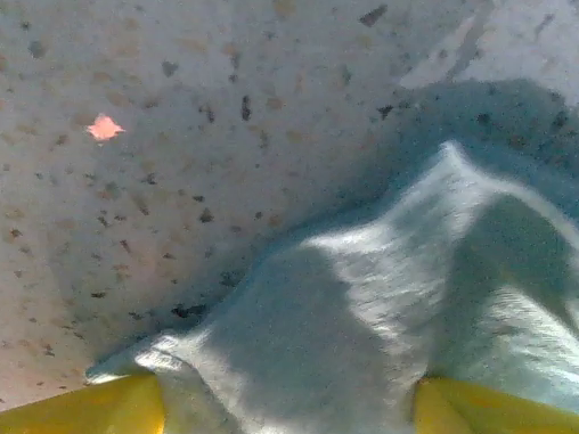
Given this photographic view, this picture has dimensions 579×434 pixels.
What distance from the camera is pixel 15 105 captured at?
0.206ft

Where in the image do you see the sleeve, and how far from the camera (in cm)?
(340,337), 8.0 cm

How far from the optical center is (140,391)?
0.266 feet

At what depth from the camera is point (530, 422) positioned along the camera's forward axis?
0.069m

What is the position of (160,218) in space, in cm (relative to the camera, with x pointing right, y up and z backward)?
(-2.1, 0.0, -7.1)

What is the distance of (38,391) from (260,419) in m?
0.048

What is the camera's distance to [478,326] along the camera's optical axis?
0.254 feet

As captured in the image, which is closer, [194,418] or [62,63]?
[62,63]

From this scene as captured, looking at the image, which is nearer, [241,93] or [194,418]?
[241,93]

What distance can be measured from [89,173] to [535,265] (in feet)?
0.234

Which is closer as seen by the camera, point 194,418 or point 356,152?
point 356,152

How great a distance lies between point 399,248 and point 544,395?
46mm

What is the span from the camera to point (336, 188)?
0.221 feet

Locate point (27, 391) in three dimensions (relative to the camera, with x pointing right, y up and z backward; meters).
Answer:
(-0.056, -0.037, -0.092)

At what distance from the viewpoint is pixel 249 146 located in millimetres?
65

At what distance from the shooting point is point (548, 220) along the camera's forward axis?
0.066m

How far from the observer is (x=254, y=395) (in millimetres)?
87
